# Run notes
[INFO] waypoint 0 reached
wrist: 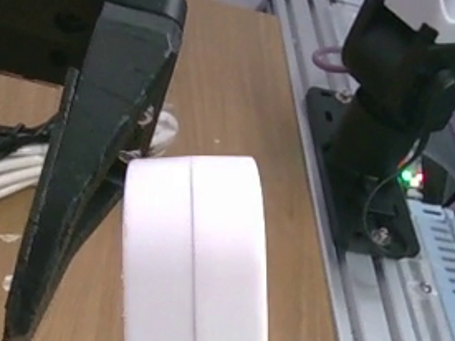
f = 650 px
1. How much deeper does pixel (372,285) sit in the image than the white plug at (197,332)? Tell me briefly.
Around 0.403m, I think.
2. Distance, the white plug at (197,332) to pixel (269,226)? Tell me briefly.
Roughly 0.418m.
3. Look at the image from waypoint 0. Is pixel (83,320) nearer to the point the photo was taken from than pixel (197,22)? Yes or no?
yes
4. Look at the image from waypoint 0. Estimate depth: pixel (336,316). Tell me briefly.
Roughly 0.440m from the viewpoint.
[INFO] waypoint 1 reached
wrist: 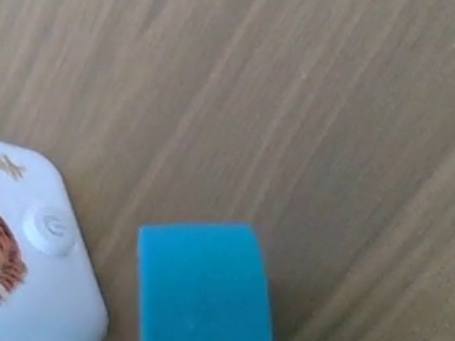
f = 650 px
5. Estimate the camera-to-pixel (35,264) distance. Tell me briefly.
Roughly 0.140m.
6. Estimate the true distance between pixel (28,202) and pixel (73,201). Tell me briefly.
Approximately 0.018m.
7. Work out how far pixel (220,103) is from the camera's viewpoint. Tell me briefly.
Its depth is about 0.144m.
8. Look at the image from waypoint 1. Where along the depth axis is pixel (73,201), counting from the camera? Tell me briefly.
Somewhere near 0.168m.
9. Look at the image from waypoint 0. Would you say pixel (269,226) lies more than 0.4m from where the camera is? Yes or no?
yes
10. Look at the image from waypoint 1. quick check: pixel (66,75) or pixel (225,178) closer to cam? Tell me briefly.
Looks like pixel (225,178).
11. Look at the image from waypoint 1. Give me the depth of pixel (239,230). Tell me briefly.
The depth is 0.092m.
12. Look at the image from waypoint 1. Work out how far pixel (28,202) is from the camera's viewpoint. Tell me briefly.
0.151m or so.
